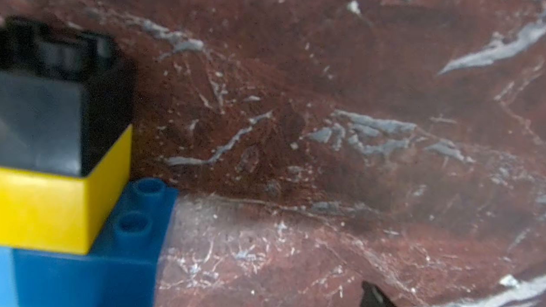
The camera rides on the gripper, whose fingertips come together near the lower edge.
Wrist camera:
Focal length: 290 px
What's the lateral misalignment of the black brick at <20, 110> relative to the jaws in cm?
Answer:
left by 4.8 cm
